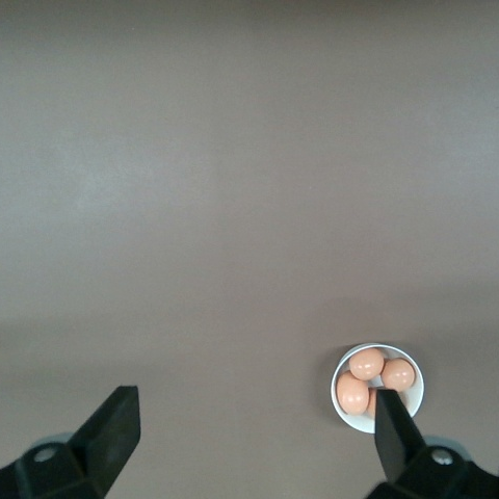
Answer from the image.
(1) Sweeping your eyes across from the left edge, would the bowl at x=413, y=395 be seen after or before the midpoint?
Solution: After
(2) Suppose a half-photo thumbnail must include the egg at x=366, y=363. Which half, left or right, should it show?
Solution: Right
